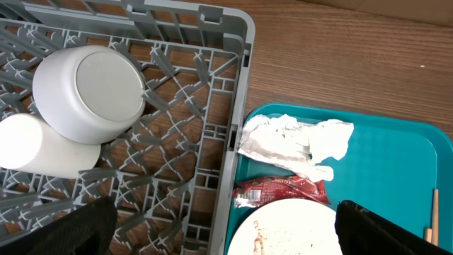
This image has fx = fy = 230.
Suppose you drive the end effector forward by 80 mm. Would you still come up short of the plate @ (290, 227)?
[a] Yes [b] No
[a] Yes
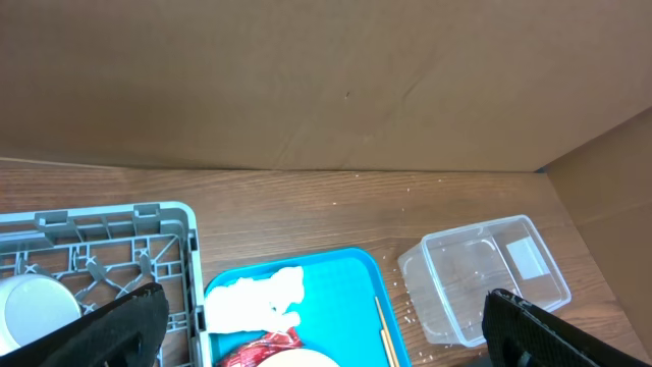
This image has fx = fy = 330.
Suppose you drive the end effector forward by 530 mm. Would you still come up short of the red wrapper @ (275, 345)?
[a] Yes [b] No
[b] No
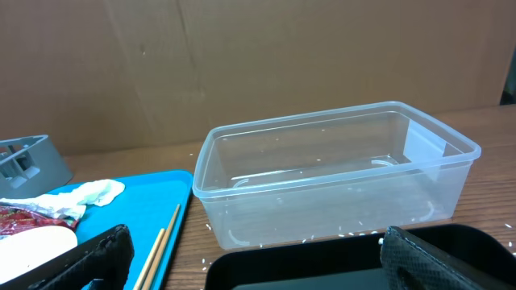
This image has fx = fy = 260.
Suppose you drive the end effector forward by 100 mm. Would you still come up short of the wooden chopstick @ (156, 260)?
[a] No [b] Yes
[b] Yes
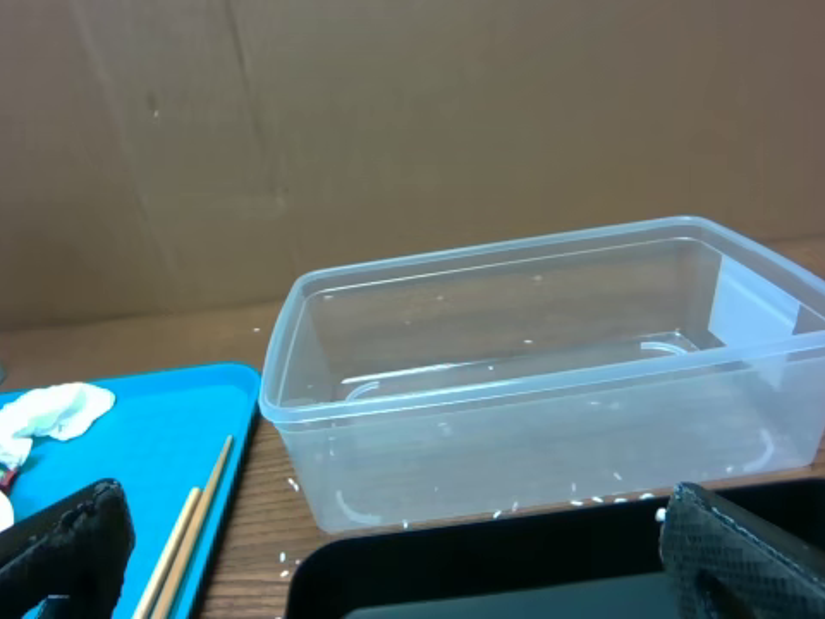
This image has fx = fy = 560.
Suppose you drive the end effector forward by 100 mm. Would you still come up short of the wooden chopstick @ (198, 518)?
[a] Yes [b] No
[a] Yes
